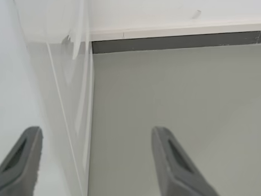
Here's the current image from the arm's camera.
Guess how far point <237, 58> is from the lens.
33.5 inches
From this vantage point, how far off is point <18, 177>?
3.1 inches
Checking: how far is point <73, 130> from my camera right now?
15.1 inches
